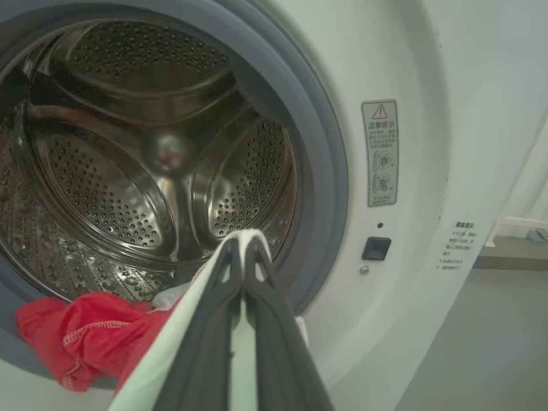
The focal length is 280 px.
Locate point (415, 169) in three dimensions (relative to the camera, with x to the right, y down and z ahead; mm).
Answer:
(116, -29, 241)

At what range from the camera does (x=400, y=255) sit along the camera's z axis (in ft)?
0.892

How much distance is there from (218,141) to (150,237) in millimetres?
250

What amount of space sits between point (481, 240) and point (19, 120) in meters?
0.662

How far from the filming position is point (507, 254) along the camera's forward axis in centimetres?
149.9

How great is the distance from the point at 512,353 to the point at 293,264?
105.0cm

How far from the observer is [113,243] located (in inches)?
21.29

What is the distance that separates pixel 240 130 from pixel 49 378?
0.443 m

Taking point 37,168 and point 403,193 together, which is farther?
point 37,168

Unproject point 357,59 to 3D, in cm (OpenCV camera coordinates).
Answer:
(5.8, -10.1, 20.2)

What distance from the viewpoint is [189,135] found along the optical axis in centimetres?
50.2

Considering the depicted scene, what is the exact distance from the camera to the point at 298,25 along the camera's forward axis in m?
0.185

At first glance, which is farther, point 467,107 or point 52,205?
point 52,205

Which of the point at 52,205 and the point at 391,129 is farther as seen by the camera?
the point at 52,205

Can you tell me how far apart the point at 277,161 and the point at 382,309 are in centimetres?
32.9

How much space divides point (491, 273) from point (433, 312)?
1.457 metres

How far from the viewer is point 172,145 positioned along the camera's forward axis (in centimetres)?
50.8

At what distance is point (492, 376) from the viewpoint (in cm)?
79.1

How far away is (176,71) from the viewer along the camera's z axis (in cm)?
45.0

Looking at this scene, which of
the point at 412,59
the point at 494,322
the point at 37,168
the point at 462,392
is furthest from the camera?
the point at 494,322

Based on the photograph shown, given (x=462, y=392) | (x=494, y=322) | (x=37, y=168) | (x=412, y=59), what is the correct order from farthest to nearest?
(x=494, y=322), (x=462, y=392), (x=37, y=168), (x=412, y=59)

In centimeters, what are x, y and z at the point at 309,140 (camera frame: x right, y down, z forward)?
(2.6, -4.7, 21.1)

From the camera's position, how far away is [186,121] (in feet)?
1.599
